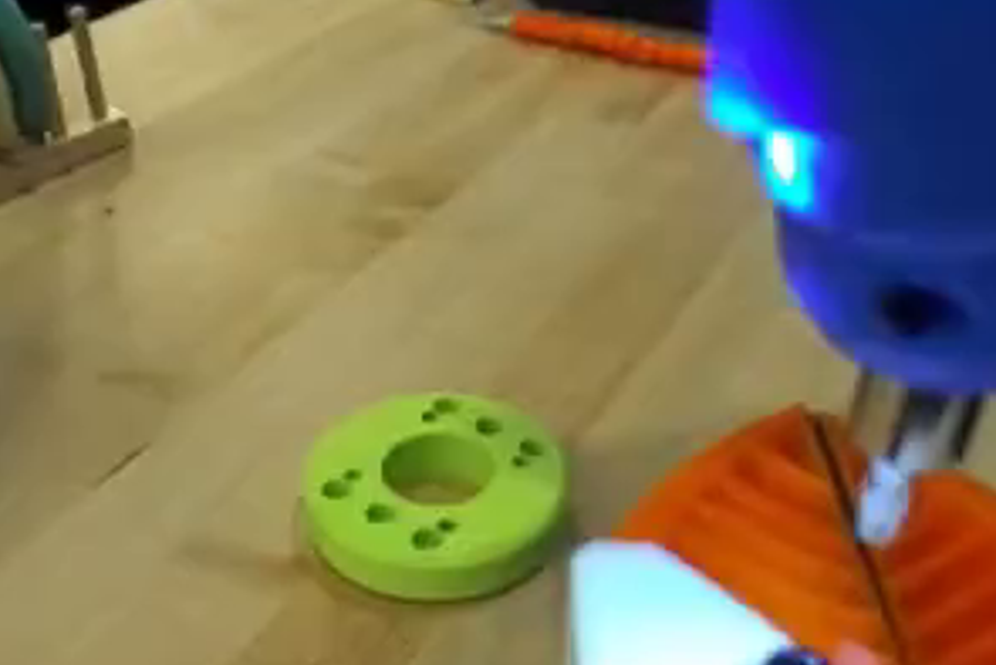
The green disc @ (x=437, y=470) lies at roughly 43cm from the camera.
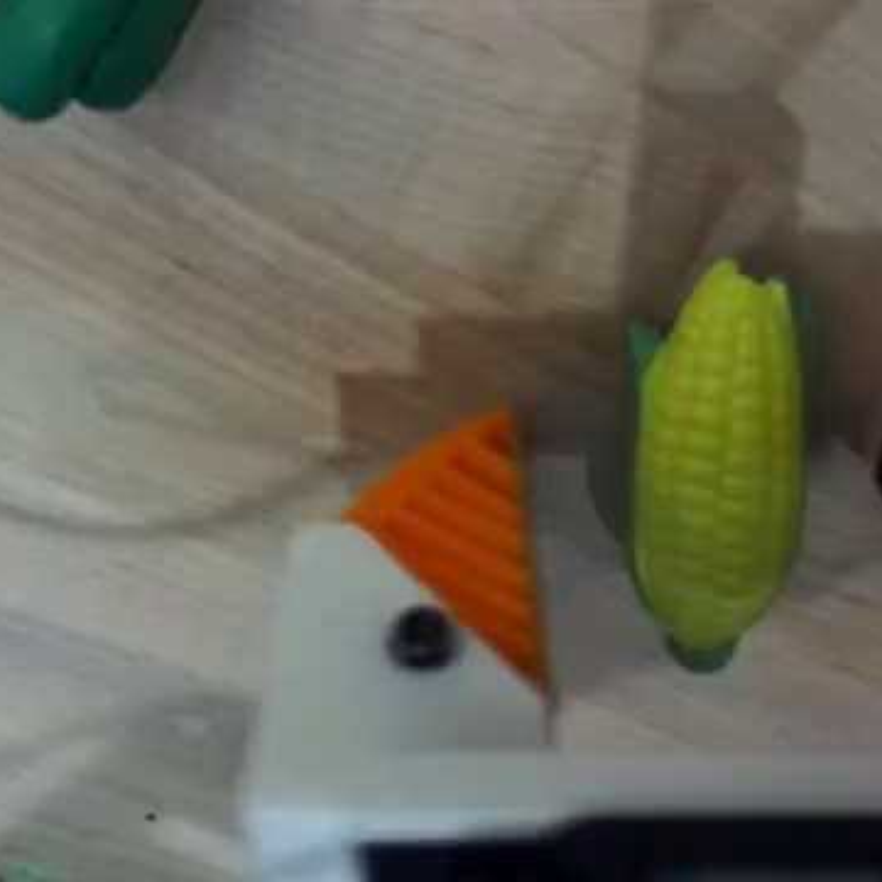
The yellow corn cob vegetable lies at roughly 17cm from the camera.
